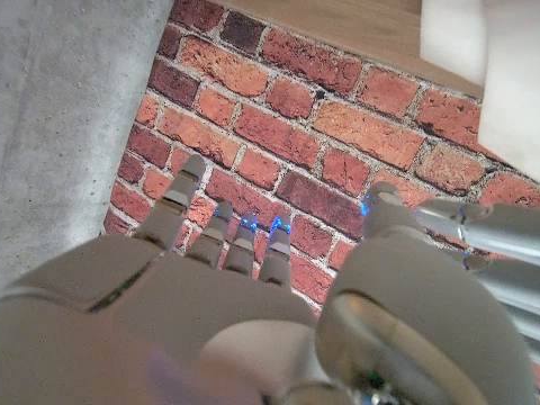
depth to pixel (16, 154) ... 449 mm
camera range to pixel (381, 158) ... 454 mm
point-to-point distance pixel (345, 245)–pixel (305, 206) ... 102 mm
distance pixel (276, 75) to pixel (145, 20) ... 348 mm
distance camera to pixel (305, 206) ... 494 mm
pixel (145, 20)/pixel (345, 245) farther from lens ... pixel (145, 20)
